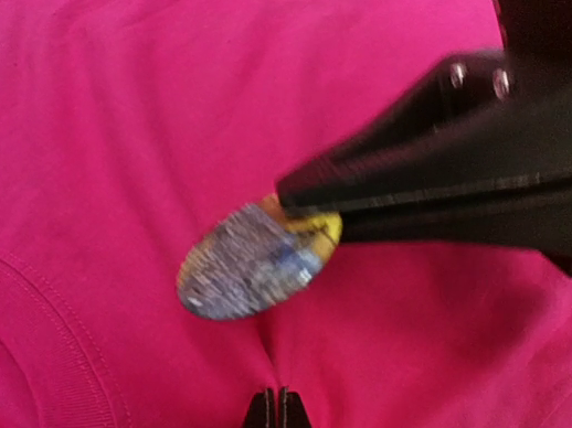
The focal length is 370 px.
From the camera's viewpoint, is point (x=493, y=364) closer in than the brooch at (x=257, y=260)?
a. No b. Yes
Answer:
a.
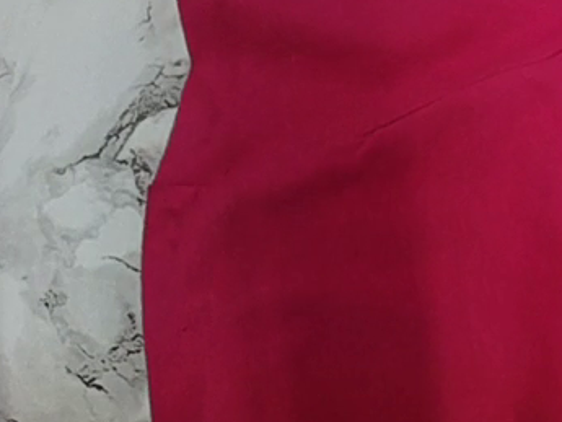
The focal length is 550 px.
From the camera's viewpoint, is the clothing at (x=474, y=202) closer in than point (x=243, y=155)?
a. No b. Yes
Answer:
b.
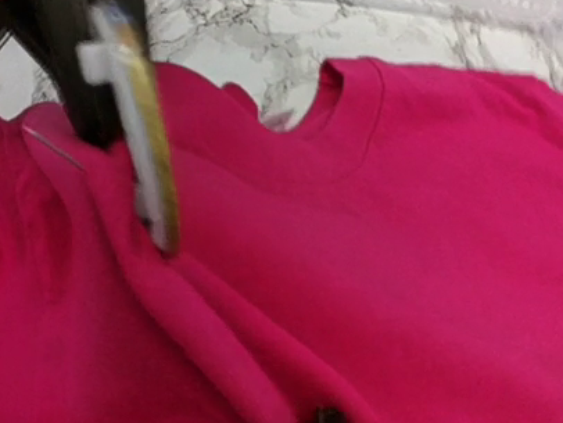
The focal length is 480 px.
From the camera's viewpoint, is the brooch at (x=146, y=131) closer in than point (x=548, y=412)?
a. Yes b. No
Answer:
a.
